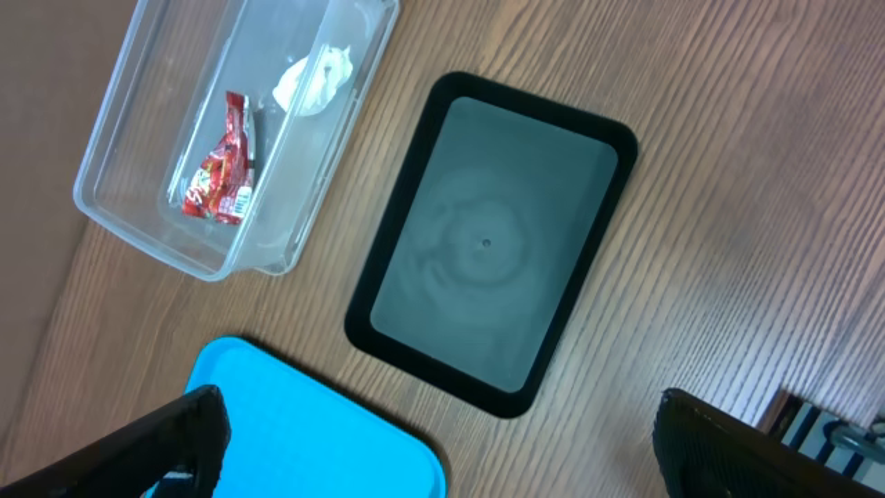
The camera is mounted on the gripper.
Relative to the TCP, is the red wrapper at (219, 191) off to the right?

No

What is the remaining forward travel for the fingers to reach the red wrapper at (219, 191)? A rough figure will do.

That'd be 14 inches.

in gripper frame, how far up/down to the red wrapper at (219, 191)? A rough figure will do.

You'd move 3 inches down.

